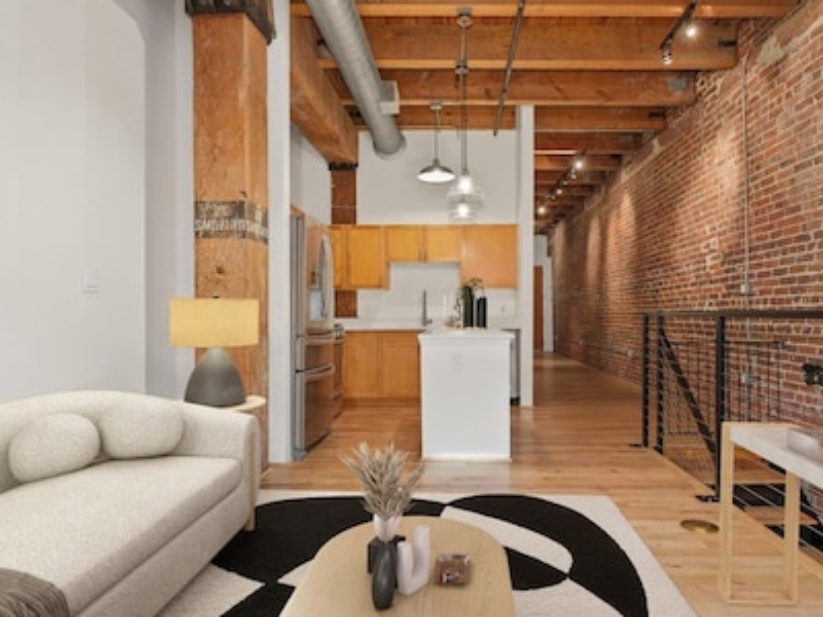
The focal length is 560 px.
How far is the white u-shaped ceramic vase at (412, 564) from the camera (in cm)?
159.7
